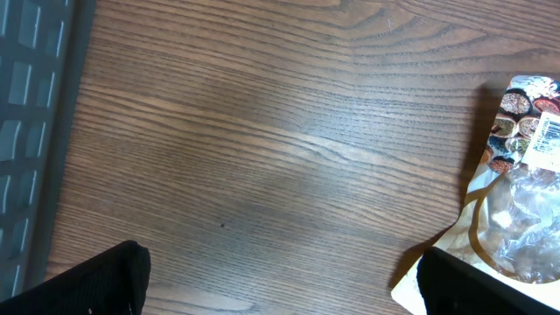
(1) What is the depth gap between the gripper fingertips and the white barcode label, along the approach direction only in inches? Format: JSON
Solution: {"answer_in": 4.5}
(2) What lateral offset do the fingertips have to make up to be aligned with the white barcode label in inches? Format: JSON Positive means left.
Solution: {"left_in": -7.5}
